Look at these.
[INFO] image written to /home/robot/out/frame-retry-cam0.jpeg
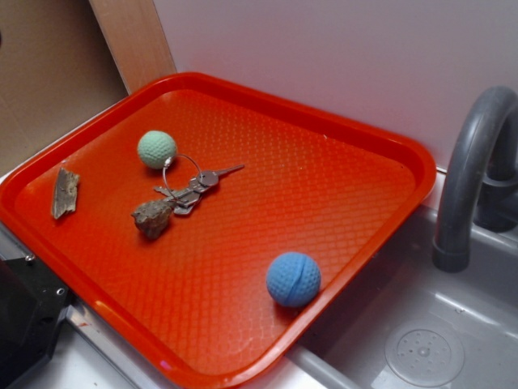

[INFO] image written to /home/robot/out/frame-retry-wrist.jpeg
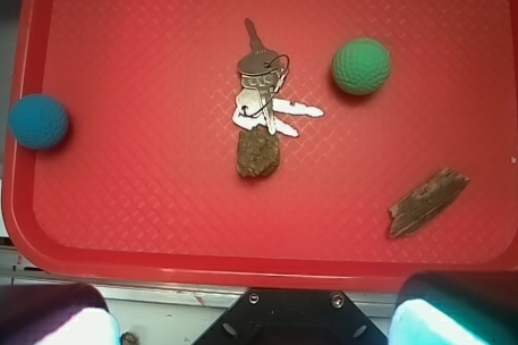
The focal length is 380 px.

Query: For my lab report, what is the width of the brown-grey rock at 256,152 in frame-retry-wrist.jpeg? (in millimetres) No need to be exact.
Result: approximately 33 mm
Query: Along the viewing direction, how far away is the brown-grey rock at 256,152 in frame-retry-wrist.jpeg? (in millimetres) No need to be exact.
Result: approximately 290 mm
